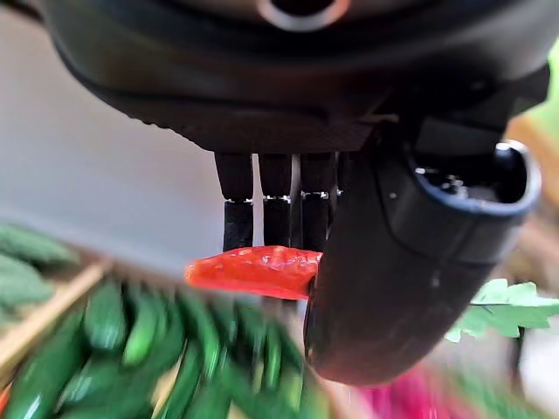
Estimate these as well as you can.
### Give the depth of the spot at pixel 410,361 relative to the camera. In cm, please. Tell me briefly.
Depth: 7.4 cm.

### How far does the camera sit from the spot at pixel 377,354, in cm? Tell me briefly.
Looks like 7.4 cm.

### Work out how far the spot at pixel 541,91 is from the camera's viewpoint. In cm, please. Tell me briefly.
About 4.7 cm from the camera.

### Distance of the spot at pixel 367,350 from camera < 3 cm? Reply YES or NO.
NO

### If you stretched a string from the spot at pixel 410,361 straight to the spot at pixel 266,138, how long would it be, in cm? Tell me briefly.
It comes to 7.7 cm.

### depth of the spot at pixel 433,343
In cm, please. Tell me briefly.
It's 6.8 cm away.

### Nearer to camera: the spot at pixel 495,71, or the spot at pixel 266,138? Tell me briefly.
Closer: the spot at pixel 495,71

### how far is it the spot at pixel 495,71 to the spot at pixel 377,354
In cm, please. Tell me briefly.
Straight line: 7.0 cm.

